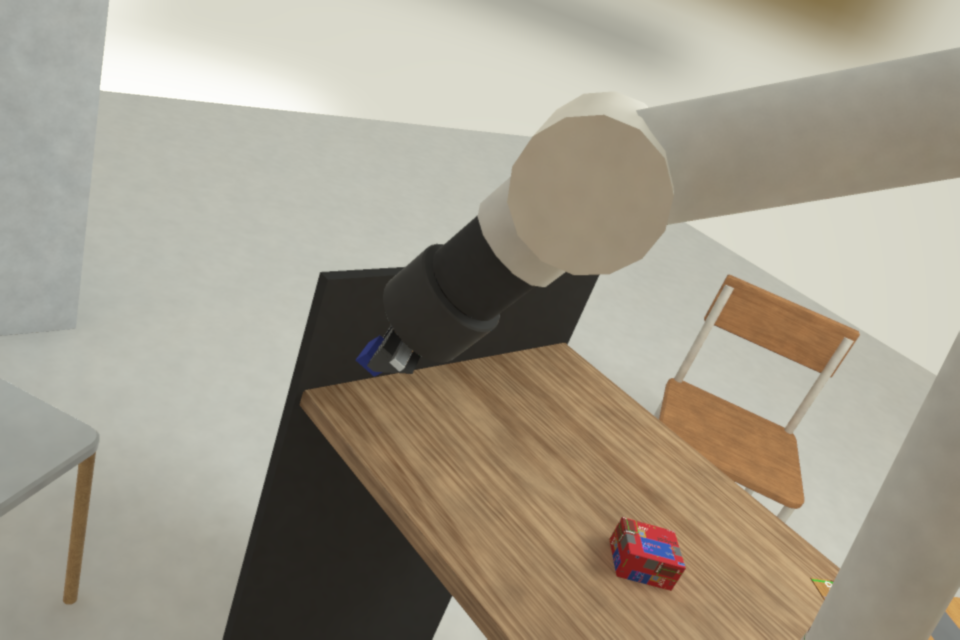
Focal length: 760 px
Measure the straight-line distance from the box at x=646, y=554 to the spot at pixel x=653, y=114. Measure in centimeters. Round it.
~64 centimeters
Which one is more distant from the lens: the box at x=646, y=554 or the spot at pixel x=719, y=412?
My answer is the spot at pixel x=719, y=412.
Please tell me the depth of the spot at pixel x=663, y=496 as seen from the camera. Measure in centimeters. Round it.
112 centimeters from the camera.
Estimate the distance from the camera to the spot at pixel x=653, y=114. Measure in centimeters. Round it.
It's 44 centimeters away.
